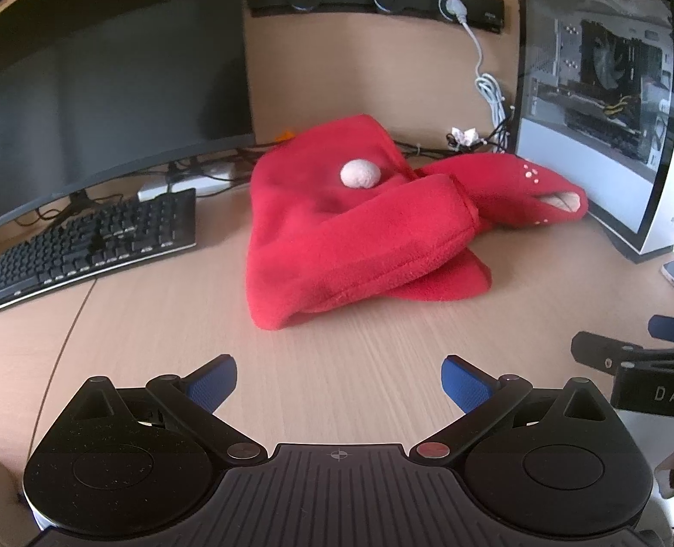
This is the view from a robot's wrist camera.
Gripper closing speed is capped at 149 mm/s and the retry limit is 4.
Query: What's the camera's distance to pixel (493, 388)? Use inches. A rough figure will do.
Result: 4
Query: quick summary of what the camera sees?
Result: A crumpled red fuzzy cloth item with a pale pompom sits on a light wood desk between a monitor with a keyboard and a glass-sided PC case, with black gripper fingers with blue pads in the foreground.
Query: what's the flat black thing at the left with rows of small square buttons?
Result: a computer keyboard
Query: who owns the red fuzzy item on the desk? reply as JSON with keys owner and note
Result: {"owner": null, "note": "can't tell the owner from a photo"}
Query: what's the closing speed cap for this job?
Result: 149 mm/s
